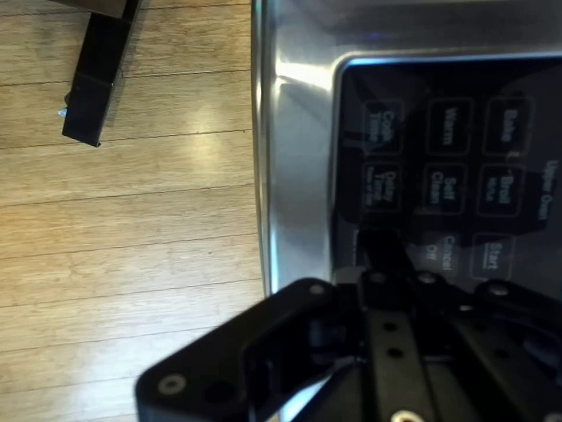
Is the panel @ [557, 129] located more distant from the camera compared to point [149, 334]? nope
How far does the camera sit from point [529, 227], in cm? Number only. 15.1
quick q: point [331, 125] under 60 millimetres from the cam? nope
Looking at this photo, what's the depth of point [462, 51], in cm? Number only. 13.6
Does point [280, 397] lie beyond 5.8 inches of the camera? nope
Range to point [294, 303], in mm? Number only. 112
